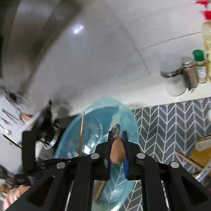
For the spot at (64,96) and the metal cup seen at (175,79), which is farther from the camera?
Answer:
The spot at (64,96), it's more distant.
How much farther off is the spot at (96,66) than the spot at (101,157)? In millimeters, please.
Answer:
It's 375 mm farther away.
Tell which is farther away: the spot at (69,94) or the spot at (176,22).
Answer:
The spot at (69,94) is further away.
In this photo, does the chevron mat seen at (171,124) lie less than 100 mm from the point the shot was taken from? (Y/N)
Answer:
N.
Quick one: depth of the spot at (76,102)? In millimeters, please.
Answer:
Estimated at 735 mm.
Depth of the spot at (135,87) from the viewer? In millimeters, please.
Answer:
Roughly 458 mm from the viewpoint.
How distant is the chevron mat seen at (171,124) from the spot at (96,66)? In millimeters, please.
Answer:
approx 369 mm
